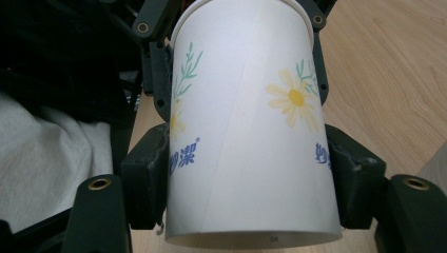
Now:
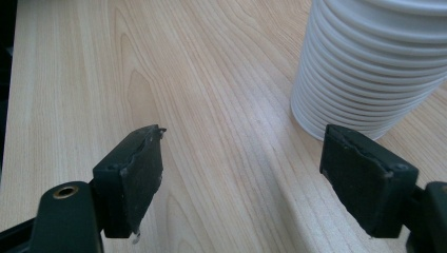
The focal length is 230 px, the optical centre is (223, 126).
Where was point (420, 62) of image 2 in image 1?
out of view
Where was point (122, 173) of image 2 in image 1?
on the gripper
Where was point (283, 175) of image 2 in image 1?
out of view
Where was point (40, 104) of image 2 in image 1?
hidden
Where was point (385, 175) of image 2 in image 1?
on the gripper
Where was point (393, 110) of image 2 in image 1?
out of view
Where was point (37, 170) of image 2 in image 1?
hidden
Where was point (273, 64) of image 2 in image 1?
hidden
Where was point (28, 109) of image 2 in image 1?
hidden
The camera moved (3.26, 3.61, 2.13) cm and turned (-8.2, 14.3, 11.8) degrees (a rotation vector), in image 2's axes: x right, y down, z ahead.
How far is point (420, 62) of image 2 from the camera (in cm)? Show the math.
In image 1: out of view, so can't triangulate
Depth ≈ 8.7 cm
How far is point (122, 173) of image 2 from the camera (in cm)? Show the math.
In image 1: it moves with the camera, so can't triangulate
Depth ≈ 6.4 cm
